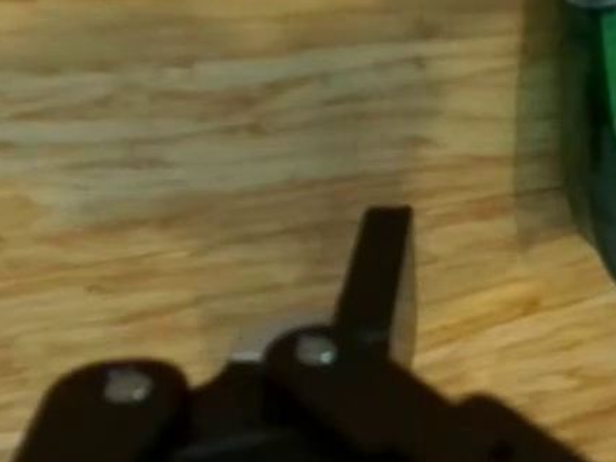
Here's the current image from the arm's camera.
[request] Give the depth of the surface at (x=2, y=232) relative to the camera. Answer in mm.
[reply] 162mm
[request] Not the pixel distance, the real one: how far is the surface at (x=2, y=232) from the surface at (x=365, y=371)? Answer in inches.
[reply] 2.7in
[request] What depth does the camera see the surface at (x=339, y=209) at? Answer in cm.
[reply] 17.0cm
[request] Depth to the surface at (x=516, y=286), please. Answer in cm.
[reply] 19.0cm
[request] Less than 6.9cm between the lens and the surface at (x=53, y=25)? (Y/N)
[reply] N
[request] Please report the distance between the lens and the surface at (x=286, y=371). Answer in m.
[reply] 0.115m
